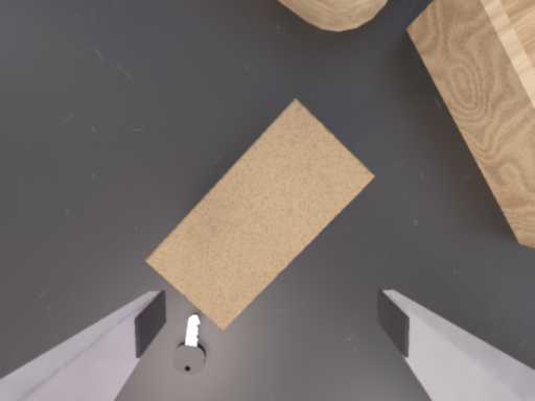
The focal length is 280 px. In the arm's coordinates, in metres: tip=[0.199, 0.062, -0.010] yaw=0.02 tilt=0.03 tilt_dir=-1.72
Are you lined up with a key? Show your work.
Key: pixel (190, 351)
Where the gripper would land: (271, 277)
Gap right in the picture ≈ -0.055 m
Gap up in the picture ≈ -0.071 m
Picture right, in the arm's axes = (cos(yaw), sin(yaw)) = (cos(0.02), sin(0.02)) = (1.000, 0.020)
Picture up, in the arm's axes = (-sin(yaw), cos(yaw)) = (-0.020, 1.000)
Move = gap right * picture right + gap up * picture up = -0.055 * (1.000, 0.020) + (-0.071) * (-0.020, 1.000) = (-0.054, -0.072) m
Target = tip + move = (0.199, 0.062) + (-0.054, -0.072) = (0.145, -0.010) m
Distance to move = sqrt((-0.054)^2 + (-0.072)^2) = 0.090 m
Lined up (within 0.02 m)? 0.090 >= 0.02, so no
